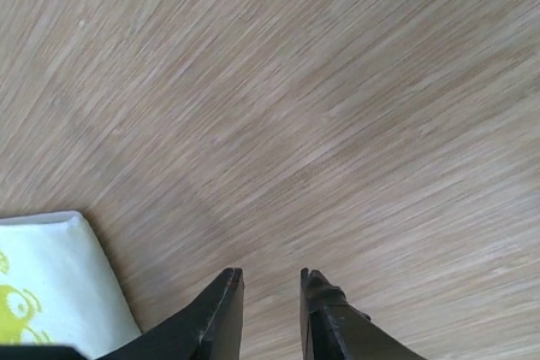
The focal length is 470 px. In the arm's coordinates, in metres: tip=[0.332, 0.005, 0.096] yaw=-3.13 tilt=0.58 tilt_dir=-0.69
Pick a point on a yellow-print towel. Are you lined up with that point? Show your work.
Yellow-print towel: at (16, 281)
Spot straight below the gripper: (355, 179)
Gap right in the picture ≈ -0.261 m
Gap up in the picture ≈ -0.133 m
Picture right, in the arm's axes = (cos(yaw), sin(yaw)) = (cos(-3.13), sin(-3.13)) = (-1.000, -0.012)
Picture up, in the arm's axes = (-sin(yaw), cos(yaw)) = (0.012, -1.000)
Move = gap right × picture right + gap up × picture up = -0.261 × (-1.000, -0.012) + (-0.133) × (0.012, -1.000) = (0.259, 0.136) m
Target = tip + move = (0.332, 0.005) + (0.259, 0.136) = (0.591, 0.141) m
Distance to move = √(0.259² + 0.136²) = 0.293 m
Lined up (within 0.02 m)? 0.293 ≥ 0.02, so no
